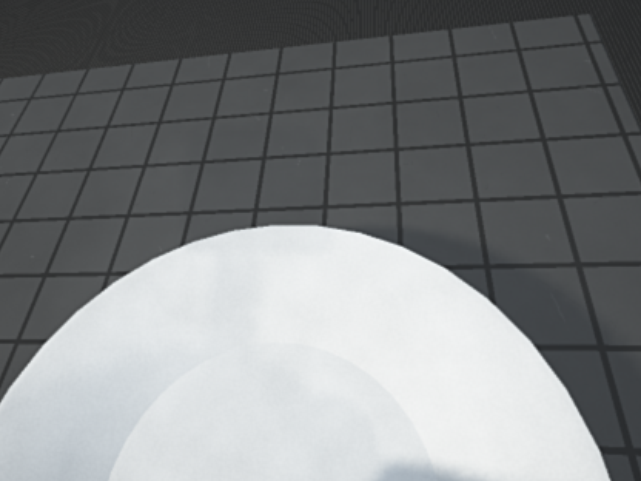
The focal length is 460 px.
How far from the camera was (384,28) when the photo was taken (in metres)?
1.37

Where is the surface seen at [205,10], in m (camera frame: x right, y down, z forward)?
(-0.397, -0.788, 1.576)

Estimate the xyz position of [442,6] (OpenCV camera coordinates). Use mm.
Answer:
(356, -687, 1387)

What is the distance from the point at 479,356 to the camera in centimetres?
15.0

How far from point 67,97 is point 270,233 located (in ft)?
0.65

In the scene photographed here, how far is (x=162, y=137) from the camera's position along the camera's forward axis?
0.26 metres

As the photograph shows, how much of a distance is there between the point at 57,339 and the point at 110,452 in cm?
4.6

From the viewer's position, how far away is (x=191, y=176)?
236 millimetres

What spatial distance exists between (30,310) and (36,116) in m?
0.14

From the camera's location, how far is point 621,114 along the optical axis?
0.22 metres

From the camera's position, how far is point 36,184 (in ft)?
0.82

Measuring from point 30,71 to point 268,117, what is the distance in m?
1.67

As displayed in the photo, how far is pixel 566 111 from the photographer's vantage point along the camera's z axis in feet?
0.74

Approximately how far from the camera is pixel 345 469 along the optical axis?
14.8cm
